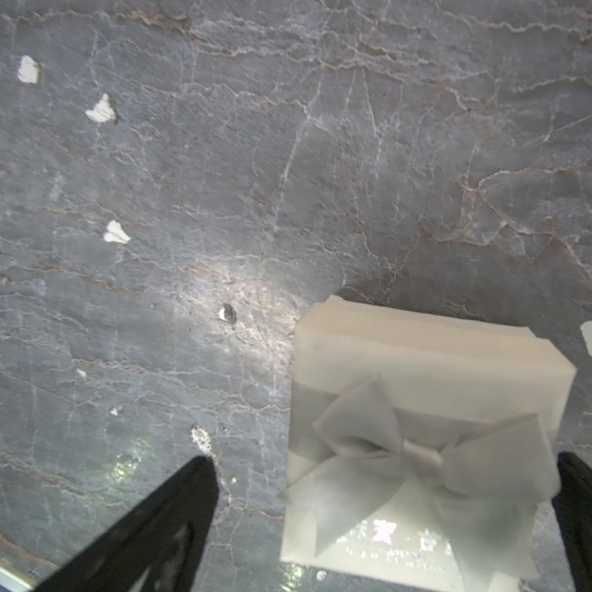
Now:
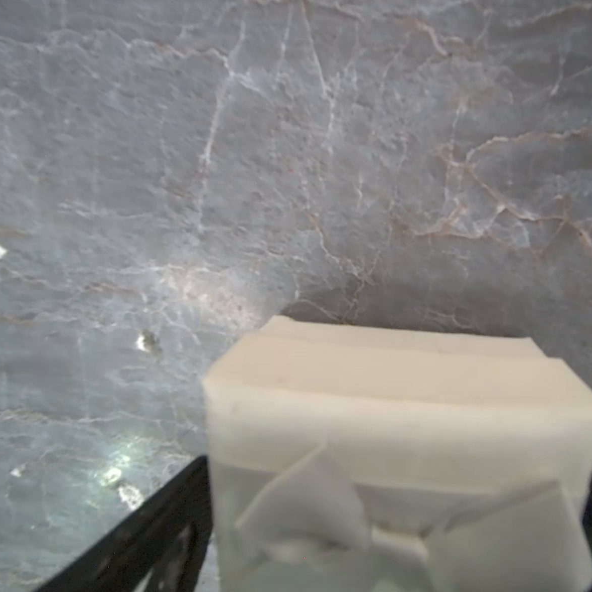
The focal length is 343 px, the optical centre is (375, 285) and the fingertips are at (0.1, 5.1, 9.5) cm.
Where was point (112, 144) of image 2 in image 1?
[217, 163]
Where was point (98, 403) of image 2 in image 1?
[184, 359]
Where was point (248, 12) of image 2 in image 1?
[324, 75]
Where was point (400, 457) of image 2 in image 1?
[426, 391]
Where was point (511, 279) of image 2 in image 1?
[510, 279]
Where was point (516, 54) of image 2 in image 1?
[518, 111]
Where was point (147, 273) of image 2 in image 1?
[232, 260]
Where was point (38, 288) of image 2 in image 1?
[150, 267]
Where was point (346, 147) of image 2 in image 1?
[388, 173]
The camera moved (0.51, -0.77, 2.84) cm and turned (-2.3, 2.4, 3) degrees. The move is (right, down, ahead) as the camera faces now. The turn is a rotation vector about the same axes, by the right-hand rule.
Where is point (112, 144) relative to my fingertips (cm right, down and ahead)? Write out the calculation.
In image 1: (217, 163)
Lens distortion: small
Corrected for the turn = (217, 163) rotated by (2.3, -2.4, -3) degrees = (190, 154)
Parallax in x = 190 - 112 = 78 px
Pixels from centre = 190 - 375 = -185 px
Depth = (focal length * move right - pixels from centre * move ahead) / parallax = (343 * 0.51 - (-185) * 2.84) / 78 = (174.93 - (-525.4)) / 78 = 700.33 / 78 = 9.0 cm
Right of the camera: about -6.9 cm
Down from the camera: about -3.5 cm
From the fingertips = (right, down, depth) - fingertips = (-6.9, -3.5, 9.0) - (0.1, 5.1, 9.5) = (-7.0, -8.6, -0.5) cm
Would closing now pinch that exact spot? no
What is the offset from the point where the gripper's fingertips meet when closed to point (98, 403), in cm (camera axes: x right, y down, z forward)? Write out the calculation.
In image 1: (184, 359)
Lens distortion: small
Corrected for the turn = (184, 359) rotated by (2.3, -2.4, -3) degrees = (170, 357)
Parallax in x = 170 - 98 = 72 px
Pixels from centre = 170 - 375 = -205 px
Depth = (focal length * move right - pixels from centre * move ahead) / parallax = (343 * 0.51 - (-205) * 2.84) / 72 = (174.93 - (-582.2)) / 72 = 757.13 / 72 = 10.5 cm
Right of the camera: about -8.6 cm
Down from the camera: about 3.4 cm
From the fingertips = (right, down, depth) - fingertips = (-8.6, 3.4, 10.5) - (0.1, 5.1, 9.5) = (-8.7, -1.7, 1.0) cm
Would closing now pinch that exact spot? no
